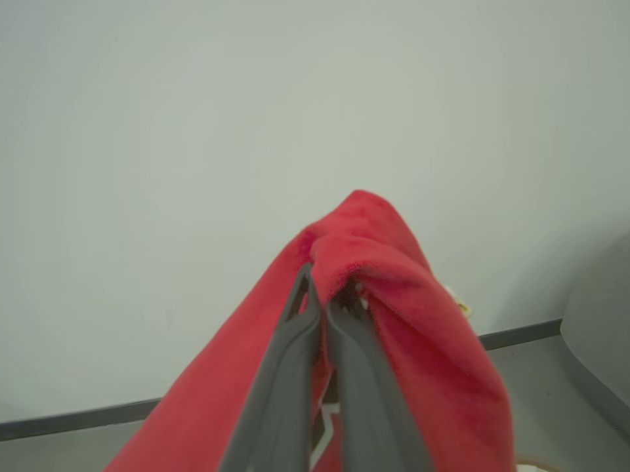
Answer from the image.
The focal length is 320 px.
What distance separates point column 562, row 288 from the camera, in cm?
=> 61.2 centimetres
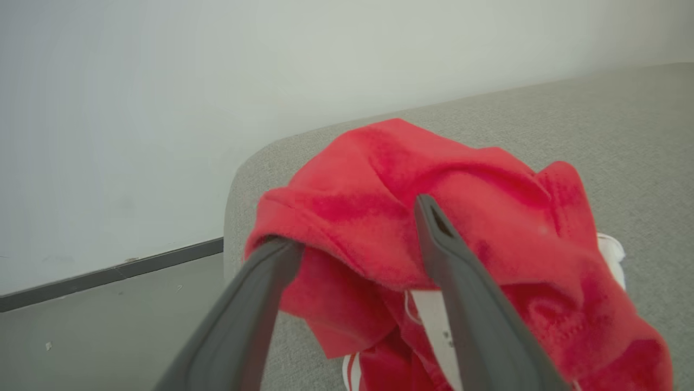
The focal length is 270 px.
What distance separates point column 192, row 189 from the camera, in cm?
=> 50.4 centimetres
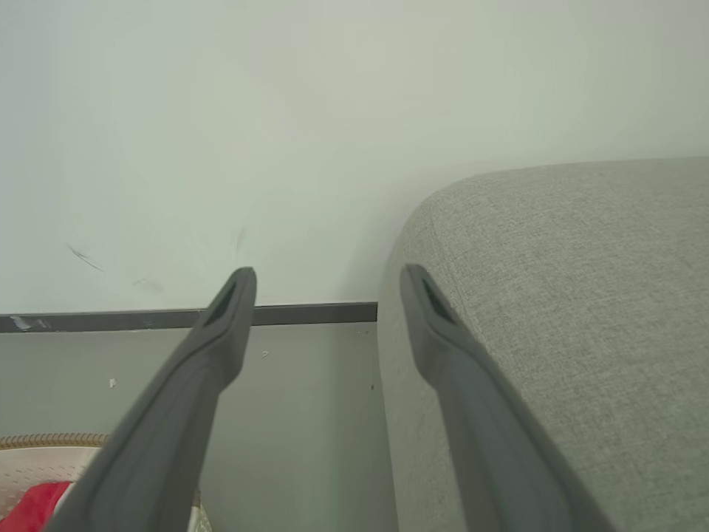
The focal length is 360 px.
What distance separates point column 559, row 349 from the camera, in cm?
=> 18.0 centimetres
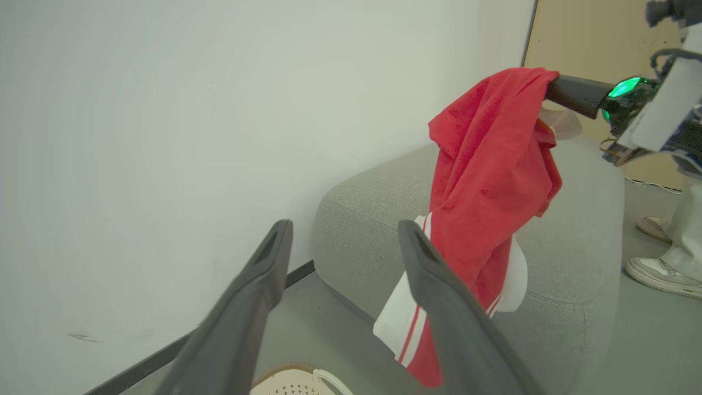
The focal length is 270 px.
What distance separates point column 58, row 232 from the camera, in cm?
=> 38.1 centimetres
